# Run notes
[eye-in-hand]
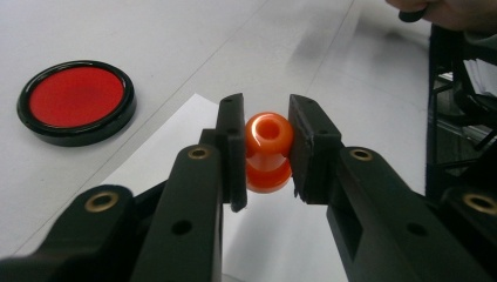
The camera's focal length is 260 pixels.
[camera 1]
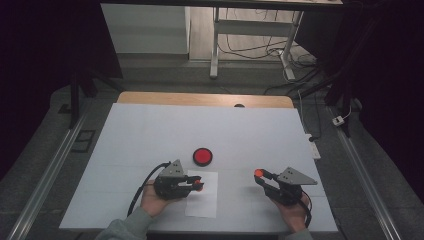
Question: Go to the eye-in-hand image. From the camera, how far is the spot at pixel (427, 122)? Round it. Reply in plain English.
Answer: About 23 centimeters.

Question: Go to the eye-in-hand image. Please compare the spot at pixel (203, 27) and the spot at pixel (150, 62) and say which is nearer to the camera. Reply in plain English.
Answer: The spot at pixel (150, 62) is the nearer one.

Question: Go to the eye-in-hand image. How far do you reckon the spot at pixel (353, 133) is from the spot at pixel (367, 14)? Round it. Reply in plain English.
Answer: That's roughly 21 centimeters.

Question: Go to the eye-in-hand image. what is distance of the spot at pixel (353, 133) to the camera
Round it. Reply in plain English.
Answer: I'd estimate 21 centimeters.

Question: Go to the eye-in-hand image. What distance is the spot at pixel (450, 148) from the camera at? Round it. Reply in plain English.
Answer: Around 116 centimeters.

